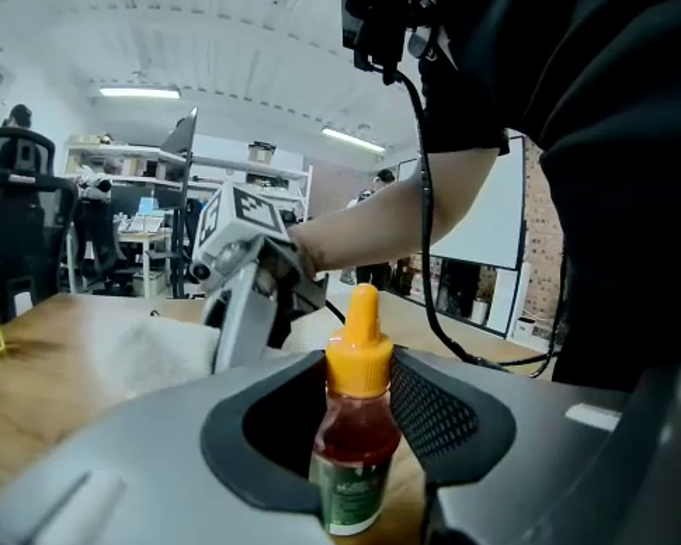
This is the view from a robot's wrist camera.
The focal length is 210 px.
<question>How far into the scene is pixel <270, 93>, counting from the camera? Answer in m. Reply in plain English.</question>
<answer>Estimated at 2.44 m.</answer>
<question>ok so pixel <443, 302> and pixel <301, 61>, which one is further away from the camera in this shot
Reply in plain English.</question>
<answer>Pixel <443, 302> is the farther one.</answer>
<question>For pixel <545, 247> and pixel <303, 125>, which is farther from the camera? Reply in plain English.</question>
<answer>Pixel <303, 125> is further away.</answer>
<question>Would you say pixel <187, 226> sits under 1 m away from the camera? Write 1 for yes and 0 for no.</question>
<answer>0</answer>
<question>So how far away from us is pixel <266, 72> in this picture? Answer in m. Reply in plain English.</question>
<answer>I'd say 1.96 m.</answer>
